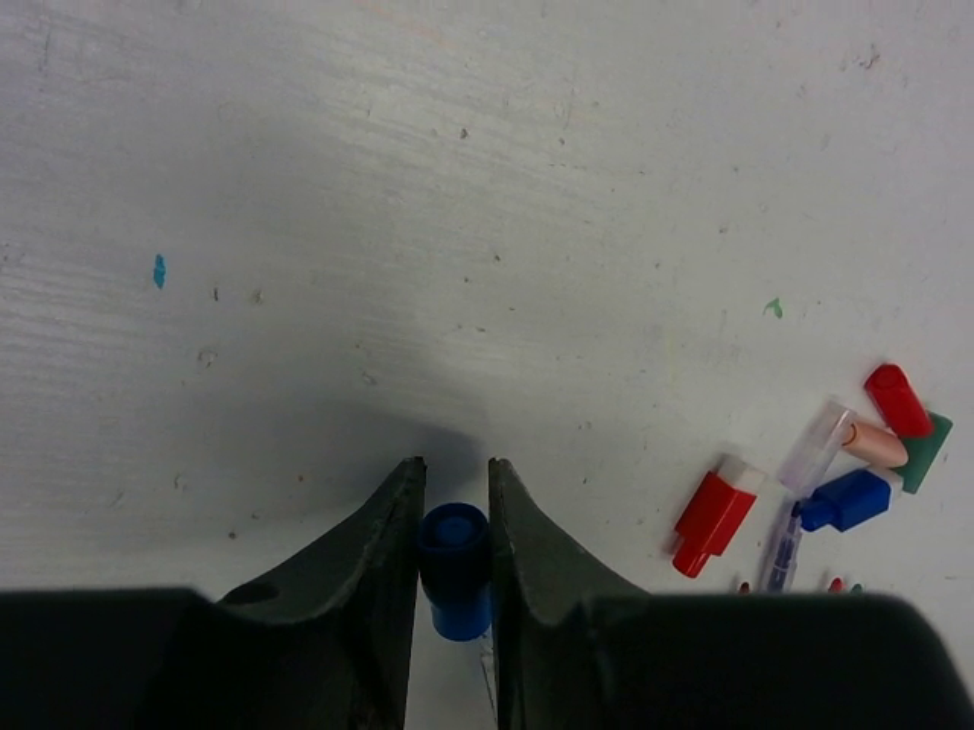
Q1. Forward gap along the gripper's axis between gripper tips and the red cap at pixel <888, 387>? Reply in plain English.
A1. 0.045 m ahead.

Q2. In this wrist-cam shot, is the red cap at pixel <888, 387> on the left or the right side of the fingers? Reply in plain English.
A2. Right, that's it.

